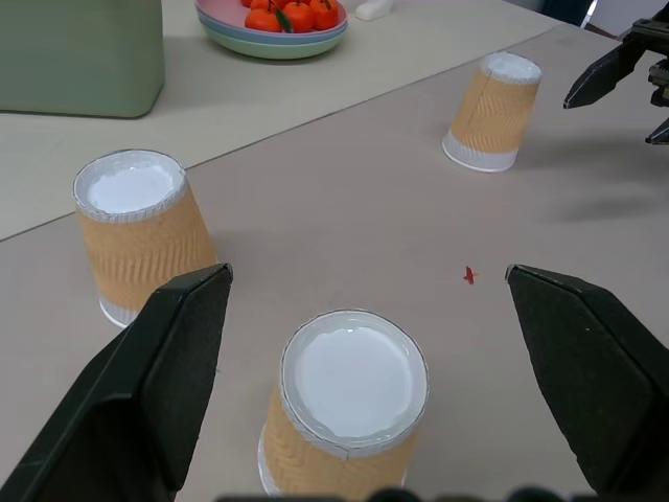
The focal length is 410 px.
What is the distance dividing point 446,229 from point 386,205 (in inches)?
2.03

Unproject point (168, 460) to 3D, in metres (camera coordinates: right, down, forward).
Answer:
(-0.027, 0.034, 0.066)

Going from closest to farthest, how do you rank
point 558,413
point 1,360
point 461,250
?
point 558,413, point 1,360, point 461,250

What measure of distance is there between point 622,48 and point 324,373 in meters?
0.338

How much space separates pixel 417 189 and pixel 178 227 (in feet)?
0.688

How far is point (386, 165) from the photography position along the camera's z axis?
1.226 feet

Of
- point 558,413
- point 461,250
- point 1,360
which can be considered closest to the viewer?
point 558,413

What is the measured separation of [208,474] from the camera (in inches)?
7.39

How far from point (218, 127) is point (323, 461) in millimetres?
337

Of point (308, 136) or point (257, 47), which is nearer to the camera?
point (308, 136)

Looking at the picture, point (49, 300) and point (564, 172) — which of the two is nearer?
point (49, 300)

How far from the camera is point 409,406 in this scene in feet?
0.443

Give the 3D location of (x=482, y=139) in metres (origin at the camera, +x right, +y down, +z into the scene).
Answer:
(0.131, -0.100, 0.365)

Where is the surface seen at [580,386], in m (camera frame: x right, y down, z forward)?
(0.045, 0.025, 0.075)

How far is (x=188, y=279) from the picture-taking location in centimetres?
8.5

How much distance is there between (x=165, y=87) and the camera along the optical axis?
0.444m

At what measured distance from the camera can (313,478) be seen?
5.89 inches

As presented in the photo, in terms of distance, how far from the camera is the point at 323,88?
0.467 m

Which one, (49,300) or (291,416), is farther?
(49,300)

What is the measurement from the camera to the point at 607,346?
0.068m

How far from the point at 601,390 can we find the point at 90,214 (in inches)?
8.08

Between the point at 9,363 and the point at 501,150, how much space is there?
38.9 centimetres

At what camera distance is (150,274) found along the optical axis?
0.706 feet
